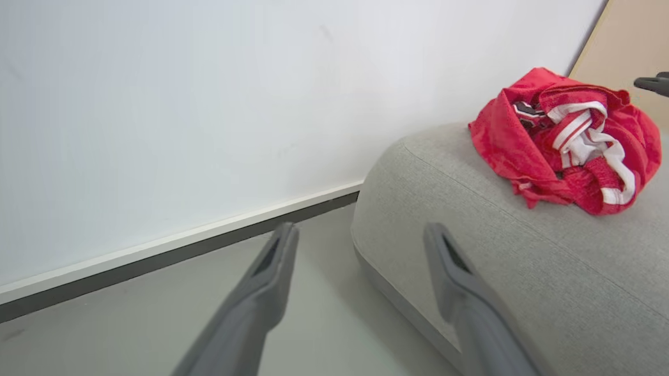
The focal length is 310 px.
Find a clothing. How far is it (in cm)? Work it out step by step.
Location: (565, 138)
Edges: (515, 83), (630, 205)
Size in the image = sqrt((630 - 515)^2 + (205 - 83)^2) = 168 px
Real size: about 20.5 cm
Depth = focal length * real size / size in the image = 310 * 20.5 / 168 = 37.8 cm
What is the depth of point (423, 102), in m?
0.854
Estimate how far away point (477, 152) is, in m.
0.464
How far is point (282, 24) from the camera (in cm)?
49.0
